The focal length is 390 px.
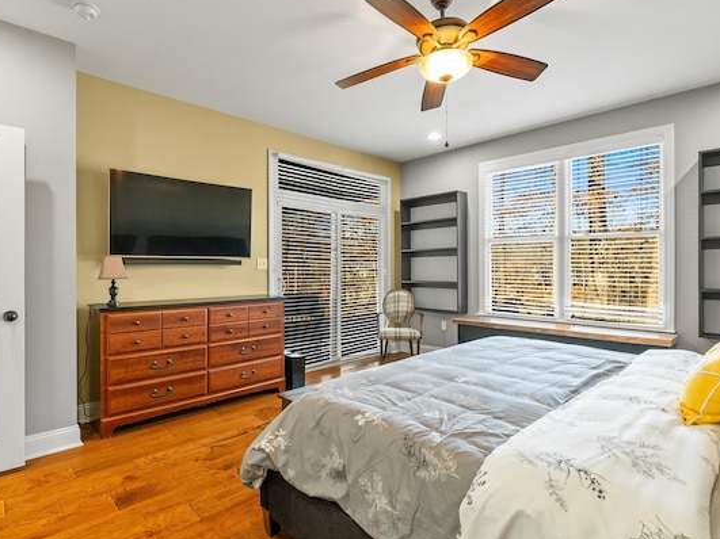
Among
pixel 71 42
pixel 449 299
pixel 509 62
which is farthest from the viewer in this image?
pixel 449 299

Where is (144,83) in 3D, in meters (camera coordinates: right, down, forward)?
(-1.78, -1.54, 3.30)

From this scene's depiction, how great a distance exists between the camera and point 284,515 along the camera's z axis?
1.65 metres

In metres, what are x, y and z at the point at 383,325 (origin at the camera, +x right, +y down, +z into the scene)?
(0.33, 0.78, 5.44)

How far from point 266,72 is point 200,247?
1.61m

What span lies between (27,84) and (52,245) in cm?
104

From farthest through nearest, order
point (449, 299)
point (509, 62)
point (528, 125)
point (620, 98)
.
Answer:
point (449, 299)
point (528, 125)
point (620, 98)
point (509, 62)

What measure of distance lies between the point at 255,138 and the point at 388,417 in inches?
140

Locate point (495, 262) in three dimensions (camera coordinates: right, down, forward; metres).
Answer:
(1.65, -0.09, 4.72)

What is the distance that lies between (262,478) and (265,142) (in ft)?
11.3

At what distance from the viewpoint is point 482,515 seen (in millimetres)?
953

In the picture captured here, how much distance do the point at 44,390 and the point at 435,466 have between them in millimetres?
2741

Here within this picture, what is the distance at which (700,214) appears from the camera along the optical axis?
123 inches

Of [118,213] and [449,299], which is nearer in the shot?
[118,213]

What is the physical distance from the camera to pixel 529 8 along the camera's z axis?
70.3 inches

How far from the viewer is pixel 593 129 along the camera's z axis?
12.7 feet

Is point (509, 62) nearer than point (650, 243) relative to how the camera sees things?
Yes

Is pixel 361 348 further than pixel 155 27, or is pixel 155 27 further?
pixel 361 348

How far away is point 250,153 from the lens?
412cm

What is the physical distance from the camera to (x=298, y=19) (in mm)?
2453

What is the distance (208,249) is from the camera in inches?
144

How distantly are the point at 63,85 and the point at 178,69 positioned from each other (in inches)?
30.1

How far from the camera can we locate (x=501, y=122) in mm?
4084
